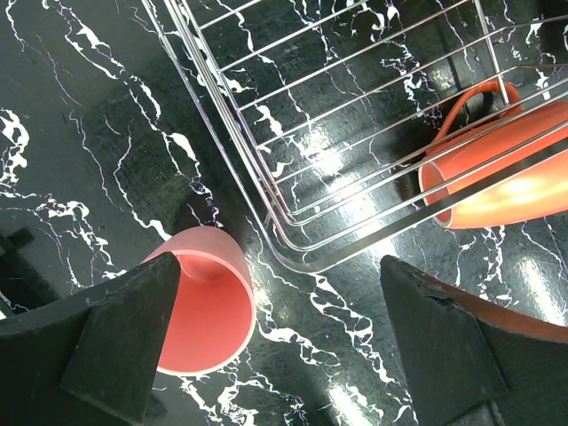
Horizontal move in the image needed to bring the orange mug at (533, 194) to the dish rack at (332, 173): left.
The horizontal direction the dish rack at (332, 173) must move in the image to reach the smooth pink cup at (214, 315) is left.
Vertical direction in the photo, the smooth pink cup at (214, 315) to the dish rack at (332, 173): up.
